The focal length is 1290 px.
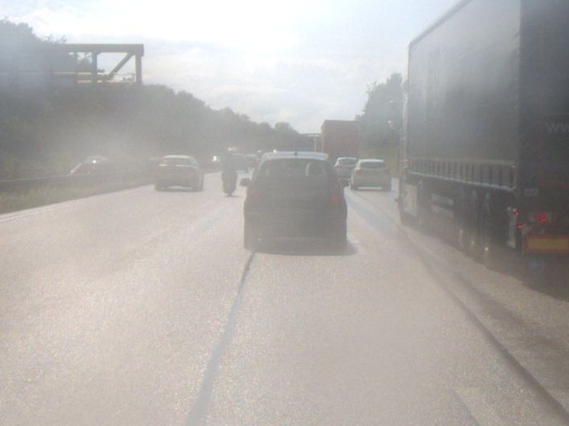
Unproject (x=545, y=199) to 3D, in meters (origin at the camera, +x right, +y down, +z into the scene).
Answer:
(3.06, -0.15, 15.10)

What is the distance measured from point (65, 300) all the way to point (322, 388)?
5.49 metres

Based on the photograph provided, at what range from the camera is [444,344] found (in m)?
10.6

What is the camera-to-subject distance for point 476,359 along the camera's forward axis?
9.74 m

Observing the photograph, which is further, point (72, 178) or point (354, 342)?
point (72, 178)

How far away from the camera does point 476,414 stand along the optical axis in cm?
776

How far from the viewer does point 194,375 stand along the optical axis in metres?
9.10

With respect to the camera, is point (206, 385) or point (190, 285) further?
point (190, 285)

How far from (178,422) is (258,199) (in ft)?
44.7

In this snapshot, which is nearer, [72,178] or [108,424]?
[108,424]

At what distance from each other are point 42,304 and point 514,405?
6606mm

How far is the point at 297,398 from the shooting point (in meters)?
8.24

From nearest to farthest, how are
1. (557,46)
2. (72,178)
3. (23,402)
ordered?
(23,402)
(557,46)
(72,178)

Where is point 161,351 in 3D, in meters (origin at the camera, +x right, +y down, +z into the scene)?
(-0.96, 1.03, 10.19)

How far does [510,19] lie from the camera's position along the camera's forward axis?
15019mm

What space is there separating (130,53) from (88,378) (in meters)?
70.9

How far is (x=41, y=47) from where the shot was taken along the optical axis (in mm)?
78838

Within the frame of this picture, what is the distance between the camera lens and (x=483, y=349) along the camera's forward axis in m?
10.3

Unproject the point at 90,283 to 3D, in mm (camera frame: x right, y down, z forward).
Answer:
(-2291, 784, 15327)

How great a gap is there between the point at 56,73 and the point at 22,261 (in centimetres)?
6314

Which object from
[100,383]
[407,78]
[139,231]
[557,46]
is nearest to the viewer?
[100,383]

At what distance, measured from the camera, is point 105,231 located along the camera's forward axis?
83.9 feet

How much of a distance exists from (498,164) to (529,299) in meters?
3.27
